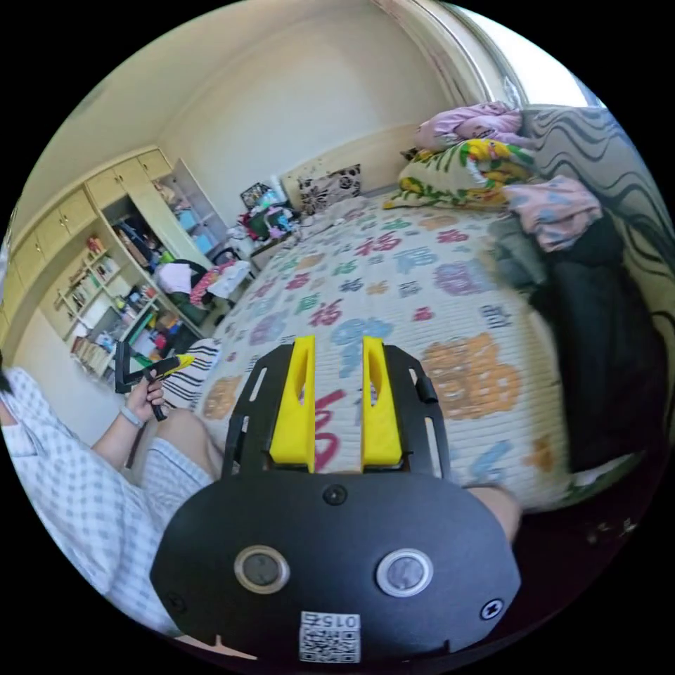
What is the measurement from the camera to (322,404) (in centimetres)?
36.5

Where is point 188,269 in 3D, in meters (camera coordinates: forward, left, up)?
(1.411, 1.361, 0.662)

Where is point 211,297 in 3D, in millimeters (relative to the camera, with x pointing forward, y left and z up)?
(1340, 990, 353)

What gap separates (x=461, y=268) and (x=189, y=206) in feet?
10.41

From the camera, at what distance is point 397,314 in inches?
17.02

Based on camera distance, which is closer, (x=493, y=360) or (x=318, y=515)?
(x=318, y=515)

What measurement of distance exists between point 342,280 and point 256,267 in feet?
5.27

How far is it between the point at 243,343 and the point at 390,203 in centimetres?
113.7

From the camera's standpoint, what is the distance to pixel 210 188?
1675mm

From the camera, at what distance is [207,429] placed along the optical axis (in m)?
0.46

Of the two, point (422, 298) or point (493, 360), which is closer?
point (493, 360)

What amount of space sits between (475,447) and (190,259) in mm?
2755

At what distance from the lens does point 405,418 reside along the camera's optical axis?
0.230ft

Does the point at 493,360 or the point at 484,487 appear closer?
the point at 484,487

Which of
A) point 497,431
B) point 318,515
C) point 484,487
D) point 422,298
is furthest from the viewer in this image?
point 422,298

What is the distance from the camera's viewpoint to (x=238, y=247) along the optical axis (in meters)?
1.76

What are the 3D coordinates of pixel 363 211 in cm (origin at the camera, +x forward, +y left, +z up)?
(119.9, -18.2, 92.1)

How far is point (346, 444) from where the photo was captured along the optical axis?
295mm

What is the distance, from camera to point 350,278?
621 millimetres

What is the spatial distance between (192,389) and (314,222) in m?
1.41

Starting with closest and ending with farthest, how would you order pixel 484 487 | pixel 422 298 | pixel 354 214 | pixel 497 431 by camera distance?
1. pixel 484 487
2. pixel 497 431
3. pixel 422 298
4. pixel 354 214

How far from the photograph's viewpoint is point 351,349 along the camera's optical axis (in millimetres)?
426

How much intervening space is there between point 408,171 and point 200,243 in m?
2.59
